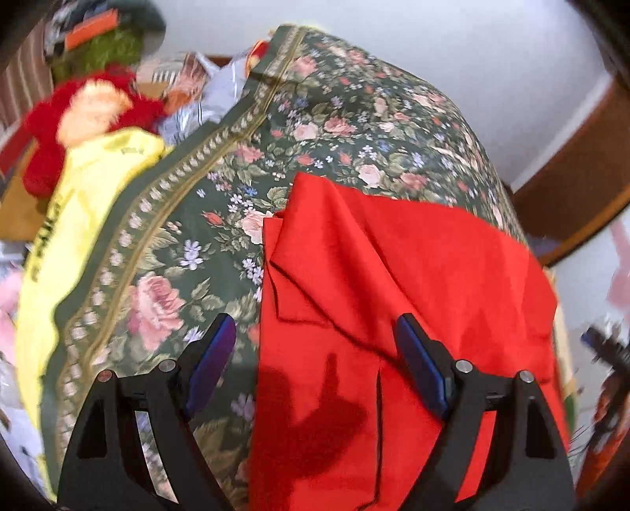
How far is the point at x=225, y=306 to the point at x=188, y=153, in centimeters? About 20.5cm
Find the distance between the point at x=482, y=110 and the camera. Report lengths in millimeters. About 1137mm
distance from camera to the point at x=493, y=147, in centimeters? About 138.7cm
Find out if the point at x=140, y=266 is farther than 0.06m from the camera Yes
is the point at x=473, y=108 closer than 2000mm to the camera Yes
